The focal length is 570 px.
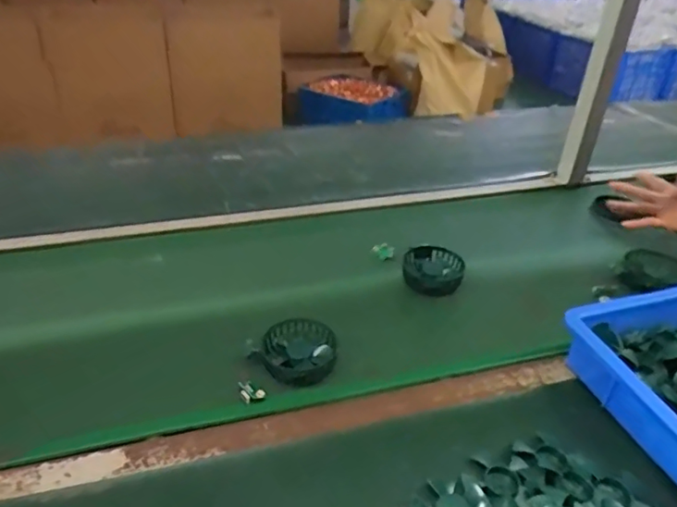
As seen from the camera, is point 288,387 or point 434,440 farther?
point 288,387

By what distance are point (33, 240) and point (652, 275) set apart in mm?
926

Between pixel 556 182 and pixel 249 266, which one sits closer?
pixel 249 266

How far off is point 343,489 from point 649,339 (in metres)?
0.383

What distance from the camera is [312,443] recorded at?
0.558m

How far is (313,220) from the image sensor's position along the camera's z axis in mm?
945

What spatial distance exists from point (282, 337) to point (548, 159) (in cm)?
80.5

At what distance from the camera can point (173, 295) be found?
846mm

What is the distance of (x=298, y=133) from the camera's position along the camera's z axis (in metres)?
1.225

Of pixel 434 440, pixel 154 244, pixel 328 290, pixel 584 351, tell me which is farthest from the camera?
pixel 154 244

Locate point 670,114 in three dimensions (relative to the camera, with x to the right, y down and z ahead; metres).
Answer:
(0.892, -0.374, 1.520)

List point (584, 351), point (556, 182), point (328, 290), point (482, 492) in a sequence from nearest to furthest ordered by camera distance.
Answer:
point (482, 492) → point (584, 351) → point (328, 290) → point (556, 182)

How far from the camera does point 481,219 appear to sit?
1.010 meters

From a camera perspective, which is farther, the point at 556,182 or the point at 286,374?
the point at 556,182

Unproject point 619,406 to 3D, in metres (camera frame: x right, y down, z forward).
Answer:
(0.291, 0.159, 0.586)

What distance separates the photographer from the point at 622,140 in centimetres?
149.1

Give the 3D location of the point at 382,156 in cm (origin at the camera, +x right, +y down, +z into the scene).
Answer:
(9.0, -19.9, 116.1)

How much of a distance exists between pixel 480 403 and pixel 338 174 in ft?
1.901

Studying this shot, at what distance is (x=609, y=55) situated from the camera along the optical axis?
0.972 metres

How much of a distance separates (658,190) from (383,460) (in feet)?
2.266

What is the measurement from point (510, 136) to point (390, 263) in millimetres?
615

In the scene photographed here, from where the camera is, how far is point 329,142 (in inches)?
48.25

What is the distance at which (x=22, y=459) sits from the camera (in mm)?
540
